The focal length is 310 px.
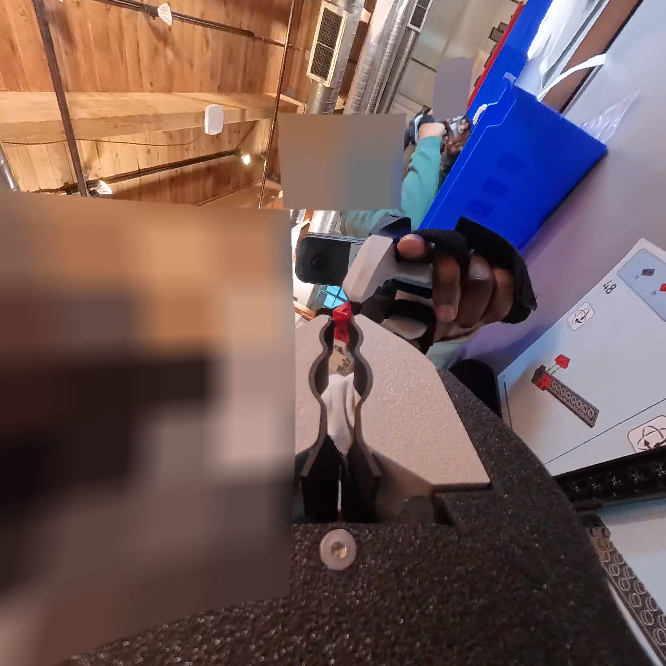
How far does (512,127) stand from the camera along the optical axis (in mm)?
268

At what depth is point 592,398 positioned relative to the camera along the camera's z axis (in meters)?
0.149

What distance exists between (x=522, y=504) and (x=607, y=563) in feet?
0.310

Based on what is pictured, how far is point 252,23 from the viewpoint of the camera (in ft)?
11.525

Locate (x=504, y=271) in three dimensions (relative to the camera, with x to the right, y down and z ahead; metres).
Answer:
(0.121, -0.042, 0.208)

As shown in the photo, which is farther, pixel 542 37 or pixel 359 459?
pixel 542 37

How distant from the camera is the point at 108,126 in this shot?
2.318 metres

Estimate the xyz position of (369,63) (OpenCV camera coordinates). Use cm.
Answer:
(62.1, -426.5, 492.1)

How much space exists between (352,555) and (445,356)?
275 mm

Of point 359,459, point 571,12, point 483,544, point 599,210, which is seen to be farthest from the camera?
point 571,12

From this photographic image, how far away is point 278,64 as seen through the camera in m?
4.285

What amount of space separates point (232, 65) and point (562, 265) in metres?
4.647

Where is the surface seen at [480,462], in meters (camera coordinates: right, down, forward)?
(0.034, 0.029, 0.067)

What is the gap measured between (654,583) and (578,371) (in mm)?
101

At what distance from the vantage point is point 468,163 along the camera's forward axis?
0.967ft

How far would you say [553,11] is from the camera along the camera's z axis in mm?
488

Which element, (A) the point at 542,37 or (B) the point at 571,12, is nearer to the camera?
(B) the point at 571,12

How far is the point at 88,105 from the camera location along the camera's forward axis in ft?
7.533

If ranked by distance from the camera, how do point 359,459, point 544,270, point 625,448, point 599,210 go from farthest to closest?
point 544,270 → point 599,210 → point 625,448 → point 359,459

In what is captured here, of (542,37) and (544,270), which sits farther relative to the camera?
(542,37)

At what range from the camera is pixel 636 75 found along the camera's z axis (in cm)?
28.4

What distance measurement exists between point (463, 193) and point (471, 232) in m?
0.135

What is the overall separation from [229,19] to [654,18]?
4.306 metres
